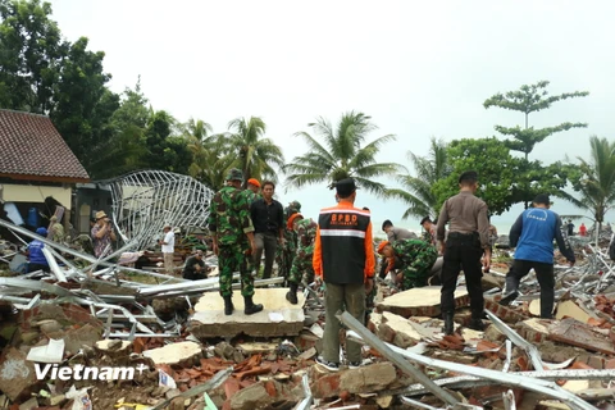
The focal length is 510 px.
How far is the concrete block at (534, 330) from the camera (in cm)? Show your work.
Endpoints: (516, 330), (548, 330)
Real span ≈ 30.1 cm
Span in pixels = 548 − 516 = 32 px
Distance from the camera = focal length × real span / span in pixels = 510 × 30.1 / 32 = 479.7 cm
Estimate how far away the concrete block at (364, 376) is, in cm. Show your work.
Endpoints: (339, 385), (396, 372)
Real span ≈ 40.0 cm
Span in pixels = √((396 − 339)² + (385 − 372)²) = 58 px
Distance from the camera = focal length × real span / span in pixels = 510 × 40.0 / 58 = 351.7 cm
